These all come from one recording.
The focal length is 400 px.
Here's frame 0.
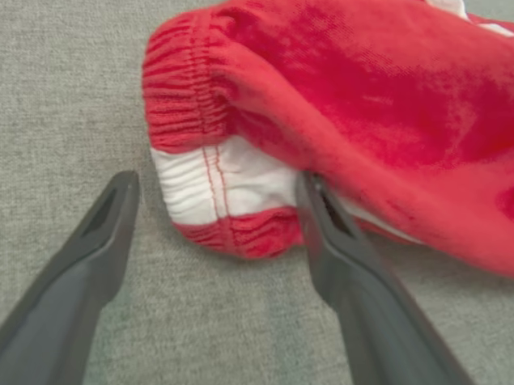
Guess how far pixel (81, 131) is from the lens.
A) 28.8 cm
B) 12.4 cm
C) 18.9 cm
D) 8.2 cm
B
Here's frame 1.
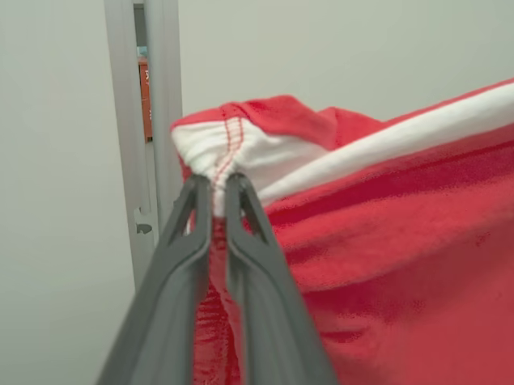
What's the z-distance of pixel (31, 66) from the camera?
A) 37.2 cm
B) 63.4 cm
A
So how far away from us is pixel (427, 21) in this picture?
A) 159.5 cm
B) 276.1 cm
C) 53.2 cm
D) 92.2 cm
C
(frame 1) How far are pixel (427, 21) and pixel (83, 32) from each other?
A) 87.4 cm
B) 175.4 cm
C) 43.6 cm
C
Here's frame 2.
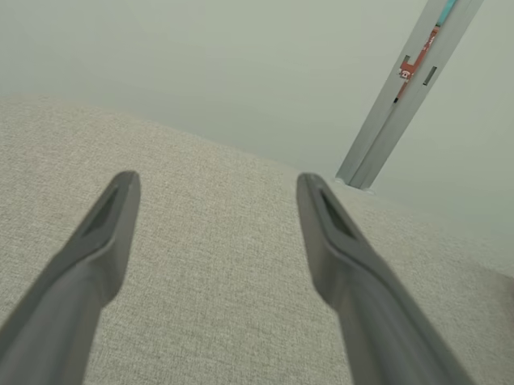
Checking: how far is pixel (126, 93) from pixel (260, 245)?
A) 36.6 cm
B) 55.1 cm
B
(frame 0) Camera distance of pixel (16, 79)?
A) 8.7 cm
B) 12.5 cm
B
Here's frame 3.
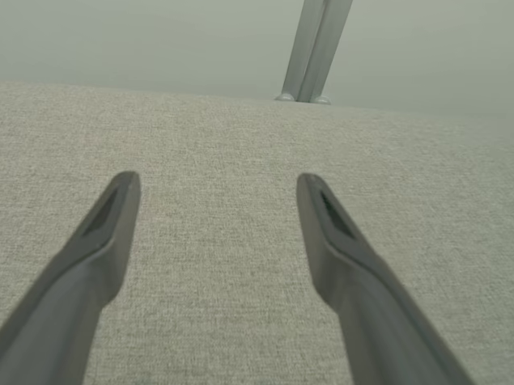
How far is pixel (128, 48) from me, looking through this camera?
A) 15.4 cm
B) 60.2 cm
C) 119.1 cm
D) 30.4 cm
B
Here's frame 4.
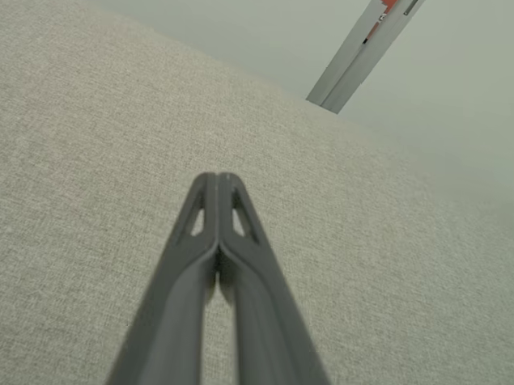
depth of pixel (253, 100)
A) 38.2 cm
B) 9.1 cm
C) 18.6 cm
A
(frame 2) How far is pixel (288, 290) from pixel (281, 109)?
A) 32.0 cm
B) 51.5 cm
B
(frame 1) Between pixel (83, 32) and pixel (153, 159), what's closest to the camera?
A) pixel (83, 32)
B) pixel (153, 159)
A
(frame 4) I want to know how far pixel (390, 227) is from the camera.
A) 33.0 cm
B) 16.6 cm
A
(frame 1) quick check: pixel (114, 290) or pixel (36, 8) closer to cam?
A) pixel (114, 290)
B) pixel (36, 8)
B
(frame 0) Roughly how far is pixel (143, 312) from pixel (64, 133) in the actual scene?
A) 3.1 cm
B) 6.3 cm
B
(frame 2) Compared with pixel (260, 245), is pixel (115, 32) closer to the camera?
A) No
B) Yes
A
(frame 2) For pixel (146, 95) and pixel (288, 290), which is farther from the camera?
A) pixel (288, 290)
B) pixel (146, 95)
B
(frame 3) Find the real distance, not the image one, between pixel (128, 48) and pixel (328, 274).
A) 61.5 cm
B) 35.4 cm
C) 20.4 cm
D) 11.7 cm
A
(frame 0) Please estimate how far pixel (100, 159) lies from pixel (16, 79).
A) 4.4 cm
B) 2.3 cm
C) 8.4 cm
A
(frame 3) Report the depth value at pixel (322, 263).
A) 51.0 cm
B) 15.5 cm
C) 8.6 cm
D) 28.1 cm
C
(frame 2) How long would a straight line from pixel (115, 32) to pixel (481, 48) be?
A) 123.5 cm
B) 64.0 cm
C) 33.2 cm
B
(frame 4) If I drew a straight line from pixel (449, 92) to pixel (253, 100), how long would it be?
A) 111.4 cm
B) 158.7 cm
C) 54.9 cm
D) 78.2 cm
C
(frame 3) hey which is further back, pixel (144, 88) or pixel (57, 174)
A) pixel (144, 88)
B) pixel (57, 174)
A
